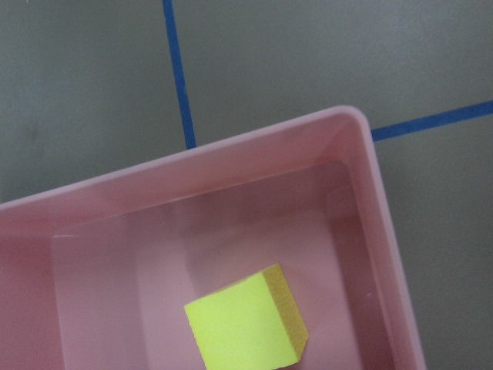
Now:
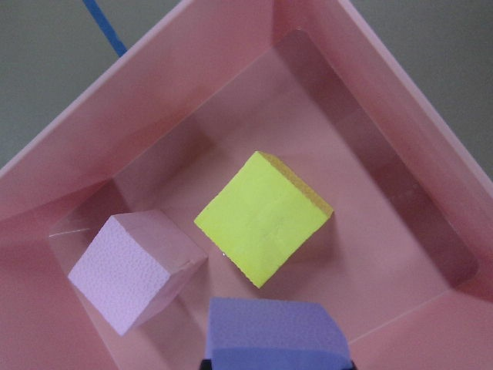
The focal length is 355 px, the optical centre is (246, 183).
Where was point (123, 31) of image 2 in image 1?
[158, 139]
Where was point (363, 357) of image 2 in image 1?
out of view
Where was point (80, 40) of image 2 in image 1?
[121, 130]
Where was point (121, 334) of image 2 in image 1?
out of view
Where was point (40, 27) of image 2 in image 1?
[93, 104]
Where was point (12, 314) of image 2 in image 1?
out of view
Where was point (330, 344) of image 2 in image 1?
out of view
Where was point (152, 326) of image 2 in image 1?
out of view
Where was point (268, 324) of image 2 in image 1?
out of view
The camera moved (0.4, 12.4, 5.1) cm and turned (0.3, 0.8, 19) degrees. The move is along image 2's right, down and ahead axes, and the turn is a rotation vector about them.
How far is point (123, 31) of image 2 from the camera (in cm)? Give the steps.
Match in image 1: (158, 139)
Lens distortion: small
Corrected for the turn = (158, 139) rotated by (-0.3, -0.8, -19) degrees = (144, 173)
Shift in y = 173 - 31 = 142 px
Pixels from centre = 173 - 183 = -10 px
Depth = (focal length * move down - pixels from centre * move ahead) / shift = (355 * 12.4 - (-10) * 5.1) / 142 = (4402 - (-51)) / 142 = 4453 / 142 = 31.4 cm
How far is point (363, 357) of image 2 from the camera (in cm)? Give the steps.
Match in image 1: out of view, so can't triangulate
Depth ~ 24.4 cm
